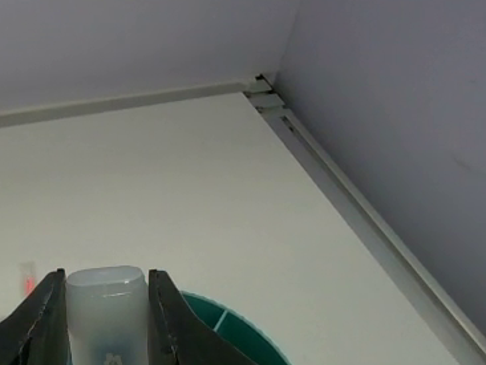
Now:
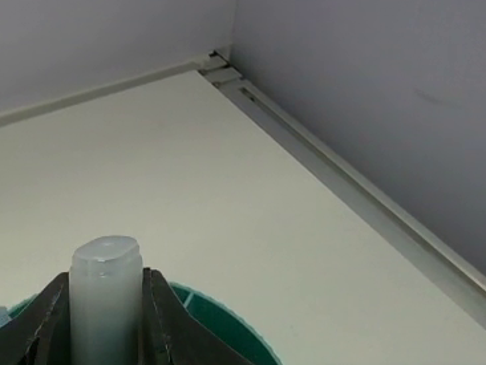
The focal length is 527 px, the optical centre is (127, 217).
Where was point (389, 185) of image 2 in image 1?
[409, 236]
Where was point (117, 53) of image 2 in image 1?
[169, 64]
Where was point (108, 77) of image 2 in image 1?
[156, 85]
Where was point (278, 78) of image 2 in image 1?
[318, 113]
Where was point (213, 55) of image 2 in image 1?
[259, 78]
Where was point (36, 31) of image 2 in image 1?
[97, 33]
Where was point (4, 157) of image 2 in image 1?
[50, 151]
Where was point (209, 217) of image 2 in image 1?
[238, 242]
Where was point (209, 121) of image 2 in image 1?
[248, 146]
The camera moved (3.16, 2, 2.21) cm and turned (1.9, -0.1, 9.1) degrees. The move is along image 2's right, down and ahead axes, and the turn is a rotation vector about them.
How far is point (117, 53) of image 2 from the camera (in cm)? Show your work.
Same point in image 1: (169, 64)
Lens distortion: small
Without the rotation = (169, 64) rotated by (-1.9, 0.1, -9.1) degrees = (146, 78)
Shift in x = 146 - 117 = 29 px
Pixels from centre = 146 - 127 = 19 px
Depth = (focal length * move right - pixels from centre * move ahead) / shift = (527 * 3.16 - 19 * 2.21) / 29 = (1665.32 - 41.99) / 29 = 1623.33 / 29 = 56.0 cm
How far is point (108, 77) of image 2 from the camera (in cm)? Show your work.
Same point in image 1: (156, 85)
Lens distortion: small
Without the rotation = (156, 85) rotated by (-1.9, 0.1, -9.1) degrees = (137, 100)
Shift in x = 137 - 108 = 29 px
Pixels from centre = 137 - 127 = 10 px
Depth = (focal length * move right - pixels from centre * move ahead) / shift = (527 * 3.16 - 10 * 2.21) / 29 = (1665.32 - 22.1) / 29 = 1643.22 / 29 = 56.7 cm
